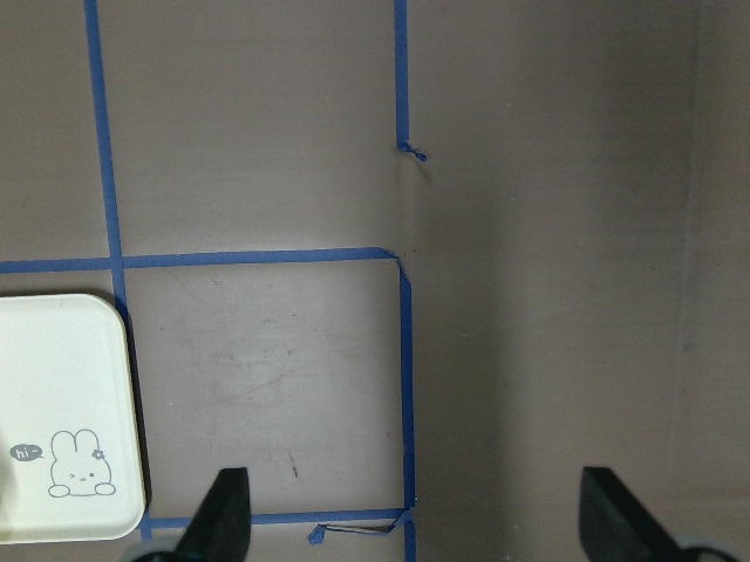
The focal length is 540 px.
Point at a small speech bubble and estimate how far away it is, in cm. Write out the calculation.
Position in the image: (26, 450)
Endpoints: (11, 453), (42, 453)
Span in pixels = 42 − 11 = 31 px
Real span ≈ 2.8 cm
Depth = focal length × real span / span in pixels = 540 × 2.8 / 31 = 48.8 cm
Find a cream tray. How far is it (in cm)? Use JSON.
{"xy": [72, 388], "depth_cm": 46.7}
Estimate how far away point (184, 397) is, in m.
0.472
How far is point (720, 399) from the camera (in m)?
0.485
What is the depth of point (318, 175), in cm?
44.4
